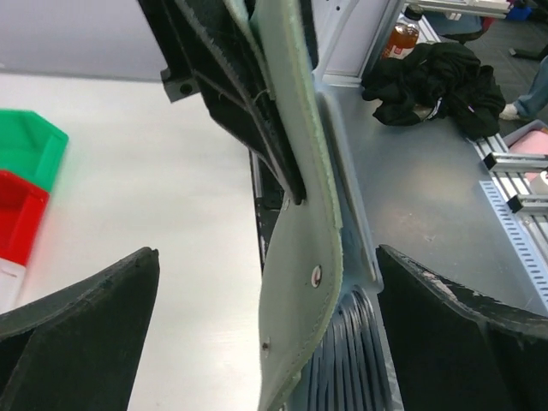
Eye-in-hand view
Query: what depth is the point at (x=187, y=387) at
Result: 45.6cm
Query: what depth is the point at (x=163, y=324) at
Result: 49.4cm
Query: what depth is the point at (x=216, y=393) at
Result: 45.7cm
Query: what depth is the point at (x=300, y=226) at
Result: 13.6cm
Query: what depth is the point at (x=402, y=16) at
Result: 84.5cm
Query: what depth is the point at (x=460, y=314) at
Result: 8.2cm
